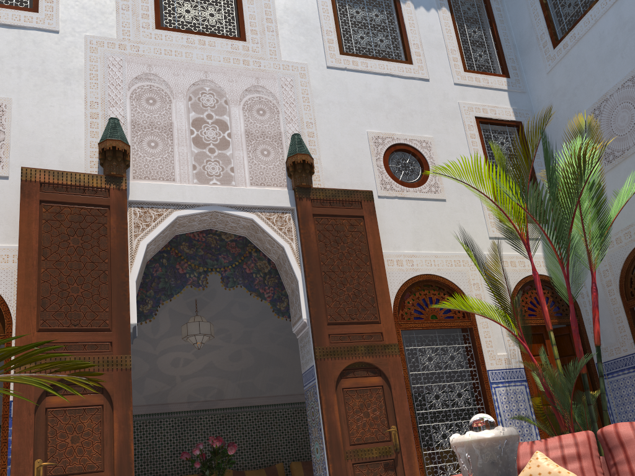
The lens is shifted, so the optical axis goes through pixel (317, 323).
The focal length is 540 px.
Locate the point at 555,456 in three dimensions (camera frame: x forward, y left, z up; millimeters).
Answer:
(2539, -1115, -621)

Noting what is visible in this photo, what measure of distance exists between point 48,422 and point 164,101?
2.21m

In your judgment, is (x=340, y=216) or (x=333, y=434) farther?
(x=340, y=216)

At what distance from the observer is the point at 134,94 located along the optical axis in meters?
3.61

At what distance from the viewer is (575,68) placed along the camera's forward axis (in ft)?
14.1

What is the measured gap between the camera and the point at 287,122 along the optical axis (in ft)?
12.8

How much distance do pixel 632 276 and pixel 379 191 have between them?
1.90m

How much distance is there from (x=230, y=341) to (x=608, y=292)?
351 cm

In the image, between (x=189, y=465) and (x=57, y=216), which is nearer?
(x=57, y=216)

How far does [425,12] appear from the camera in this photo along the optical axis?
15.4 ft

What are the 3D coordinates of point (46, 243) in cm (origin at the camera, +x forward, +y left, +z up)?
(305, 152, 45)

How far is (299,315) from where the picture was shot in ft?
11.7

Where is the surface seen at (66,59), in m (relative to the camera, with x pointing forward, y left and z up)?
(3.55, 1.64, 1.72)

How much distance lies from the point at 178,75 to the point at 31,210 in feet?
4.70

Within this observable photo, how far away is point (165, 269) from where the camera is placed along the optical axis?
11.9 ft

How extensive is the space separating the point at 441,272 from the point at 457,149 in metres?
1.13

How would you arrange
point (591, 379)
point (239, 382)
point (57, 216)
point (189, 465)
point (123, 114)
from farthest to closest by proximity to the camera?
point (239, 382) > point (189, 465) > point (591, 379) > point (123, 114) > point (57, 216)

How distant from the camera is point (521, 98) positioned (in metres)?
4.74

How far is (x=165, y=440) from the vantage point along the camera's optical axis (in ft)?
17.1

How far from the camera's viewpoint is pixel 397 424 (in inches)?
133

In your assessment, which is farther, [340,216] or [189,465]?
[189,465]

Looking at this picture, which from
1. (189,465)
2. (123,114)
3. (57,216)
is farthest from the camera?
(189,465)

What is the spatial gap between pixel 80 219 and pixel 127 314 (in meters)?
0.63
